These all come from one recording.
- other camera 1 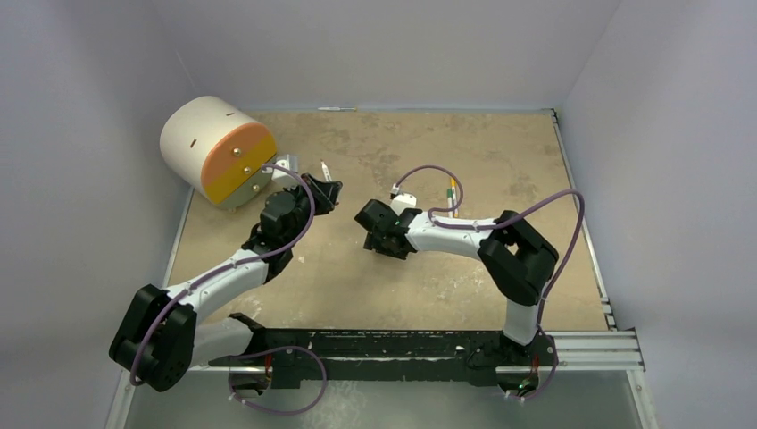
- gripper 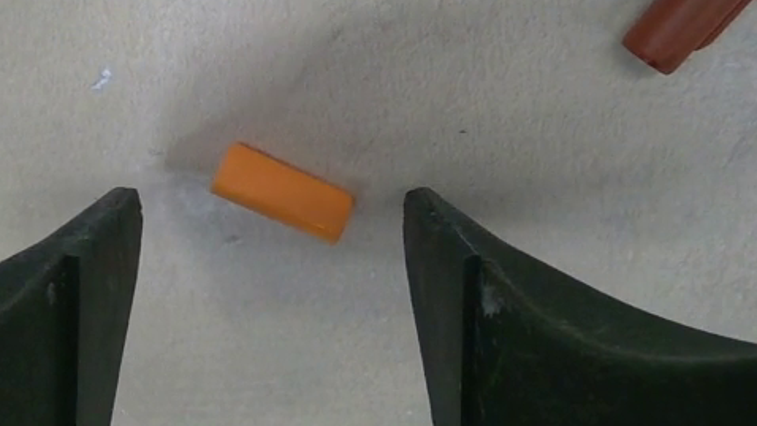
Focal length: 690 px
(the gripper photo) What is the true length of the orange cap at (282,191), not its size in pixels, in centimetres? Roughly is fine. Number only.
3

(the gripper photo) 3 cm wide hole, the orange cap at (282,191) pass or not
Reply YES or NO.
YES

